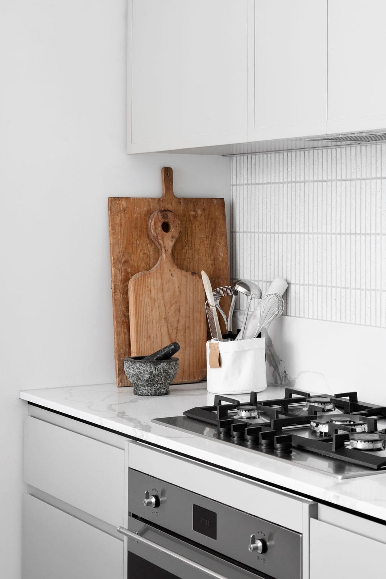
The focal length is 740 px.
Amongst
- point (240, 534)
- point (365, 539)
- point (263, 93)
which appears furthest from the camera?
point (263, 93)

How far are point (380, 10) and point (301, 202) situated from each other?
0.76 m

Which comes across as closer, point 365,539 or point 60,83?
point 365,539

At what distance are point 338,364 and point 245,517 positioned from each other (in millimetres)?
743

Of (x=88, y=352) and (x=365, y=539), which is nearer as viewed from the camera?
(x=365, y=539)

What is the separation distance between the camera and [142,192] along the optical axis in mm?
2365

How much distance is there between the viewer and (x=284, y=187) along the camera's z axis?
2.25 meters

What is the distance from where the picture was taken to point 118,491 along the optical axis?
1.81 m

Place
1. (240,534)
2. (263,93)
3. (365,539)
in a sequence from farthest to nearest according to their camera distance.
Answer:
1. (263,93)
2. (240,534)
3. (365,539)

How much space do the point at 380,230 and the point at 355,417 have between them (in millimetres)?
537

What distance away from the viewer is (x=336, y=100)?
160cm

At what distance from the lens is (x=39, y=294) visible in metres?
2.20

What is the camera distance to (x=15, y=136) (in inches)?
84.2

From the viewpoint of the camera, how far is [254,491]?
1410mm

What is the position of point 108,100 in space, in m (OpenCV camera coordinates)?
(-0.26, -0.59, 2.30)

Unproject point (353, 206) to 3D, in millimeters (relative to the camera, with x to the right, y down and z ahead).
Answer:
(436, -224, 2006)

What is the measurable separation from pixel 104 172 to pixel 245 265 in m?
0.55

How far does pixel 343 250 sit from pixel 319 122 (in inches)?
19.6

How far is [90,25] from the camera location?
7.40 feet

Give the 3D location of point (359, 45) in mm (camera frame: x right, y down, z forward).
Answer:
(347, -508, 1542)

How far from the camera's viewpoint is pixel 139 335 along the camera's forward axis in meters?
2.26

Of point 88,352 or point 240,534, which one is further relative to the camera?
point 88,352

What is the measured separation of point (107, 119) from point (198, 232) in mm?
455
